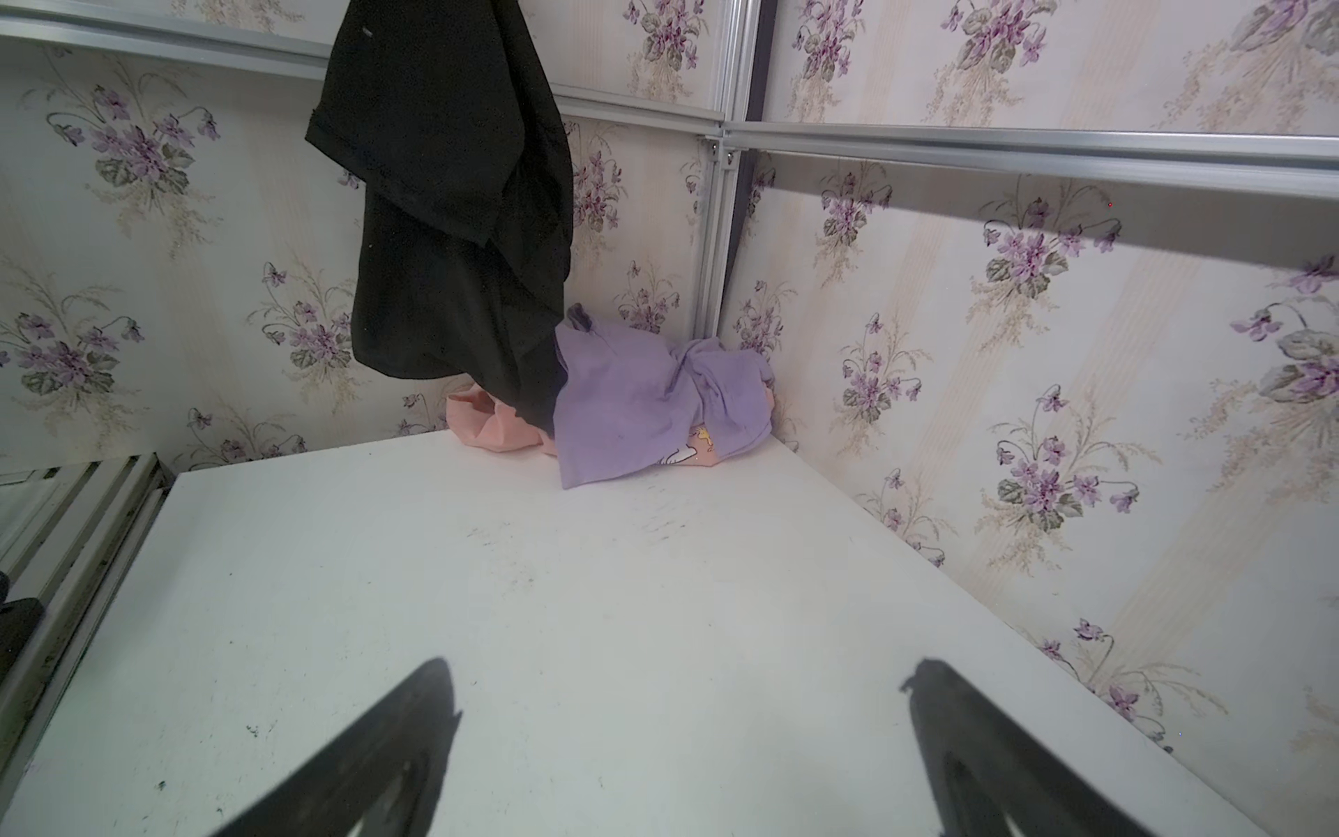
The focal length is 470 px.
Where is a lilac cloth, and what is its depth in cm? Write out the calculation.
Pixel: (644, 390)
Endpoints: (556, 404), (768, 404)
Size in the image = 768 − 556 = 212 px
Real size ≈ 29.0 cm
Depth = focal length × real size ÷ size in the image = 470 × 29.0 ÷ 212 = 64.3 cm
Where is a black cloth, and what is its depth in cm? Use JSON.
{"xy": [448, 289], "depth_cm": 44.5}
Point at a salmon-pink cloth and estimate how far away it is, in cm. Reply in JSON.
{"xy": [485, 423], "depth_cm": 60.3}
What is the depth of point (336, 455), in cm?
56.8
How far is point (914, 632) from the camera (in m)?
0.436
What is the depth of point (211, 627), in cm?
36.9
